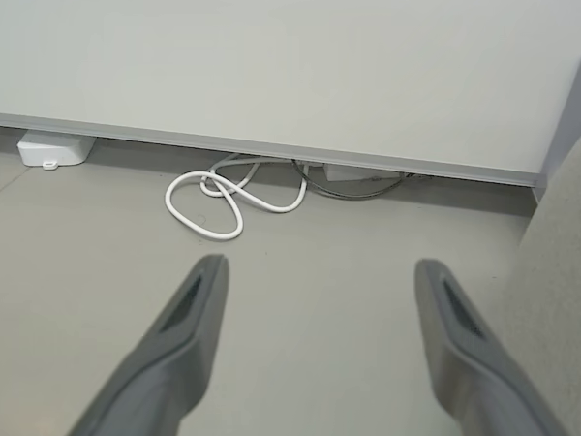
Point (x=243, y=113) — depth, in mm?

619 millimetres

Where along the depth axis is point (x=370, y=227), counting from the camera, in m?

0.624 metres

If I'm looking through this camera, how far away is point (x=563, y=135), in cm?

53.6 centimetres

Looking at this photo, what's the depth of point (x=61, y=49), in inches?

24.5 inches

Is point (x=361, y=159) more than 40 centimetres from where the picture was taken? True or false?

true

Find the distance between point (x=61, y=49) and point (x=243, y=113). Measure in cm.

24.0 centimetres

